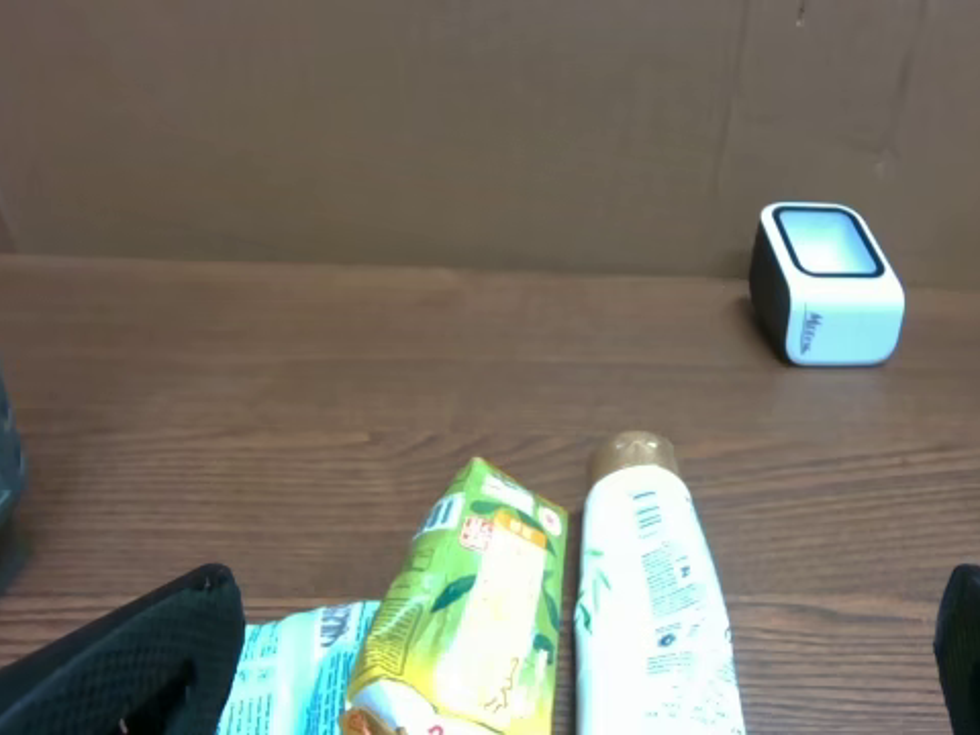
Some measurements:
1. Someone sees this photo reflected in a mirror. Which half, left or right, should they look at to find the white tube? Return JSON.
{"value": "left"}
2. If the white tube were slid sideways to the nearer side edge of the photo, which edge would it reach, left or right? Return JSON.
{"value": "right"}
